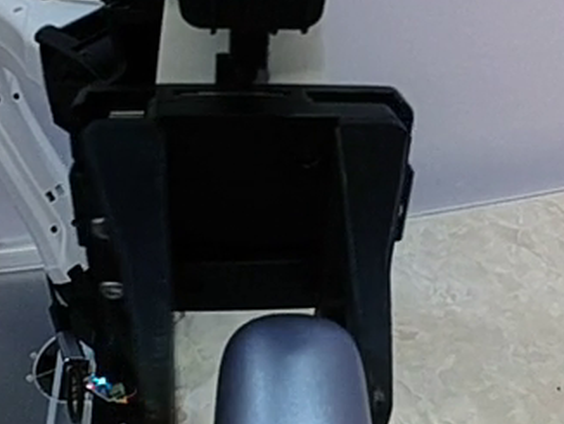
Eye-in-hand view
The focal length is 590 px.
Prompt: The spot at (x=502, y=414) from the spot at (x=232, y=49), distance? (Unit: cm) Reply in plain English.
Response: The spot at (x=502, y=414) and the spot at (x=232, y=49) are 46.3cm apart.

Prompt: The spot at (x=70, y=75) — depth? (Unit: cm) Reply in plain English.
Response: The spot at (x=70, y=75) sits 27.1cm from the camera.

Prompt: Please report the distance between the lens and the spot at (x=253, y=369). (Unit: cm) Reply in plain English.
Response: Relative to the camera, the spot at (x=253, y=369) sits at a depth of 9.3cm.

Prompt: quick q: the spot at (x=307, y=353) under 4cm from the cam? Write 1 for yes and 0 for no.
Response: 0

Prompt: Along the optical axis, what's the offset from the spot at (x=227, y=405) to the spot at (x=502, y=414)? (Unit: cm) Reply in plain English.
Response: The extra depth of the spot at (x=502, y=414) over the spot at (x=227, y=405) is 40.7cm.

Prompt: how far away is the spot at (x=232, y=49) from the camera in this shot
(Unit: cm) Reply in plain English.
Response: Looking through the camera, the spot at (x=232, y=49) is about 16.3cm away.

